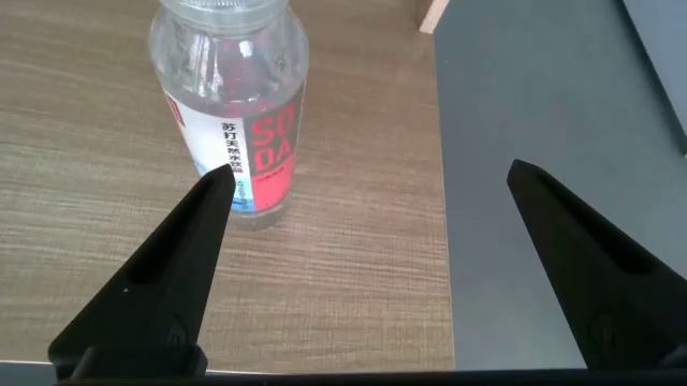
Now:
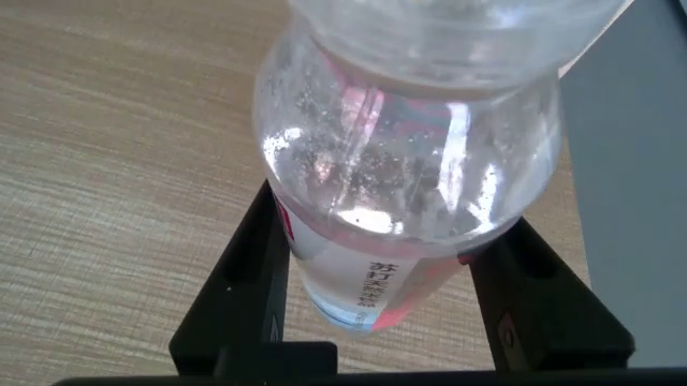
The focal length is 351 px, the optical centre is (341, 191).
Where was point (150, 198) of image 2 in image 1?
[85, 148]
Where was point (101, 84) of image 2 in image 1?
[27, 56]
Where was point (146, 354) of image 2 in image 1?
[96, 261]
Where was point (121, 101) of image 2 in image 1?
[48, 70]
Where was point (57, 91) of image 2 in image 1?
out of view
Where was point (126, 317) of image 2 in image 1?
[75, 237]
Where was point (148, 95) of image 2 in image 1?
[72, 64]
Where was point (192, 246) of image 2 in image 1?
[125, 182]
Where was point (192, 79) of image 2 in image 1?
[111, 49]
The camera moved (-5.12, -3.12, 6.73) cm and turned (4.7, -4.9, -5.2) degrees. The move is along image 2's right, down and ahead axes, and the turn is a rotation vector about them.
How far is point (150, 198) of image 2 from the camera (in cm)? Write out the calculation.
Same point in image 1: (85, 148)
Lens distortion: small
Without the rotation = (85, 148) rotated by (-4.7, 4.9, 5.2) degrees = (134, 158)
Shift in y = 158 − 198 = -40 px
Pixels from centre = 158 − 191 = -33 px
Depth = (focal length × move down − pixels from centre × move ahead) / shift = (351 × (-3.12) − (-33) × 6.73) / (-40) = (-1095.12 − (-222.09)) / (-40) = -873.03 / (-40) = 21.8 cm
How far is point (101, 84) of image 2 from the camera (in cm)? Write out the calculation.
Same point in image 1: (27, 56)
Lens distortion: small
Without the rotation = (27, 56) rotated by (-4.7, 4.9, 5.2) degrees = (96, 72)
Shift in y = 72 − 84 = -12 px
Pixels from centre = 72 − 191 = -119 px
Depth = (focal length × move down − pixels from centre × move ahead) / shift = (351 × (-3.12) − (-119) × 6.73) / (-12) = (-1095.12 − (-800.87)) / (-12) = -294.25 / (-12) = 24.5 cm
